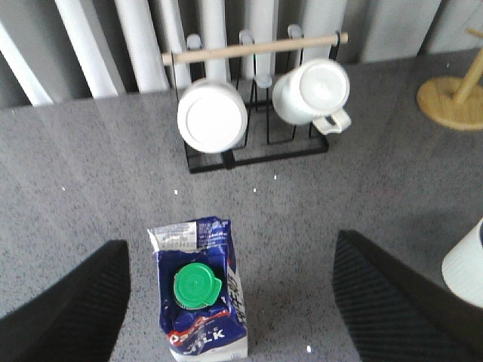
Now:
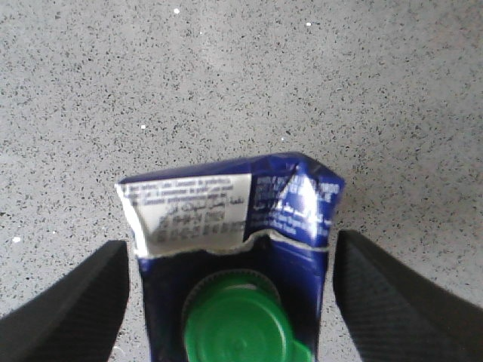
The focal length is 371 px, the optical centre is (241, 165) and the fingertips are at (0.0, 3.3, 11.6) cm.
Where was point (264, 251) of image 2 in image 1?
[205, 255]
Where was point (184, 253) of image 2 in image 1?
[171, 250]
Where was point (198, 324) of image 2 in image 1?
[178, 277]
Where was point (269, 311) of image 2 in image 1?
[205, 269]
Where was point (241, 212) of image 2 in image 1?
[194, 238]
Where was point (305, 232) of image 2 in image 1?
[218, 240]
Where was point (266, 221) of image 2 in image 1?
[205, 243]
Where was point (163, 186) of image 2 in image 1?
[163, 227]
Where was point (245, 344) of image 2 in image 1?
[196, 282]
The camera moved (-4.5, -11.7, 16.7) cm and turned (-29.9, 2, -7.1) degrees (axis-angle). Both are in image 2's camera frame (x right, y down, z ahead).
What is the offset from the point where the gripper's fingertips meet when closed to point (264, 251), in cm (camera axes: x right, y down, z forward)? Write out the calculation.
In image 1: (205, 255)
Lens distortion: small
With the camera's turn undone = (205, 255) rotated by (29.9, -2, 7.1) degrees = (192, 51)
Disparity in y = 51 - 251 = -200 px
Pixels from centre = 51 - 165 = -114 px
Depth = (focal length × move down - pixels from centre × move ahead) / disparity = (371 × (-11.7) - (-114) × 16.7) / (-200) = (-4340.7 - (-1903.8)) / (-200) = -2436.9 / (-200) = 12.2 cm
Right of the camera = (x - centre x) × depth / focal length = (264 - 241) × 12.2 / 371 = 0.8 cm
Down from the camera = (y - centre y) × depth / focal length = (251 - 165) × 12.2 / 371 = 2.8 cm
From the fingertips = (right, down, depth) - fingertips = (0.8, 2.8, 12.2) - (0.0, 3.3, 11.6) = (0.8, -0.5, 0.6) cm
Between the fingers? maybe
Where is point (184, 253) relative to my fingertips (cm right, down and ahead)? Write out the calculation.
In image 1: (171, 250)
Lens distortion: small
With the camera's turn undone = (171, 250) rotated by (29.9, -2, 7.1) degrees = (157, 41)
Disparity in y = 41 - 253 = -212 px
Pixels from centre = 41 - 165 = -124 px
Depth = (focal length × move down - pixels from centre × move ahead) / disparity = (371 × (-11.7) - (-124) × 16.7) / (-212) = (-4340.7 - (-2070.8)) / (-212) = -2269.9 / (-212) = 10.7 cm
Right of the camera = (x - centre x) × depth / focal length = (184 - 241) × 10.7 / 371 = -1.6 cm
Down from the camera = (y - centre y) × depth / focal length = (253 - 165) × 10.7 / 371 = 2.5 cm
From the fingertips = (right, down, depth) - fingertips = (-1.6, 2.5, 10.7) - (0.0, 3.3, 11.6) = (-1.6, -0.8, -0.9) cm
Between the fingers? yes
